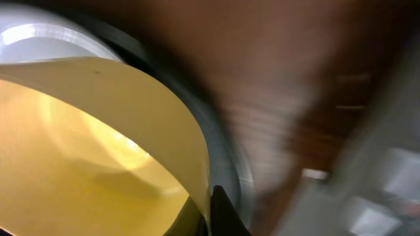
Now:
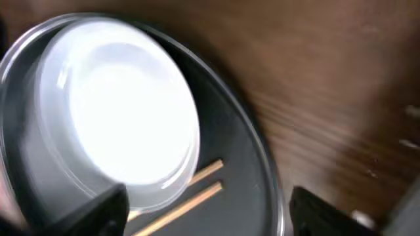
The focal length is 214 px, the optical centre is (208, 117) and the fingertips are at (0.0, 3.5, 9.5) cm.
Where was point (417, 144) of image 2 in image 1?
[348, 106]
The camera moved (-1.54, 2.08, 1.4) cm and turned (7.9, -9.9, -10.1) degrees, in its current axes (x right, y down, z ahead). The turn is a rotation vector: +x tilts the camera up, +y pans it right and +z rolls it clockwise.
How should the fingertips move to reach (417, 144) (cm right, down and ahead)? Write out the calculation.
Match in image 1: (348, 106)
Lens distortion: small
Without the rotation = (348, 106) rotated by (-7.9, 9.9, 10.1) degrees = (407, 168)
Parallax in y = 168 - 144 = 24 px
Pixels from centre = 168 - 117 = 51 px
Depth = (focal length * move down - pixels from centre * move ahead) / parallax = (214 * 2.08 - 51 * 1.4) / 24 = (445.12 - 71.4) / 24 = 373.72 / 24 = 15.6 cm
Right of the camera ≈ 15.5 cm
Down from the camera ≈ 2.0 cm
From the fingertips = (right, down, depth) - fingertips = (15.5, 2.0, 15.6) - (0.0, 3.5, 9.5) = (15.5, -1.5, 6.1) cm
Between the fingers? no
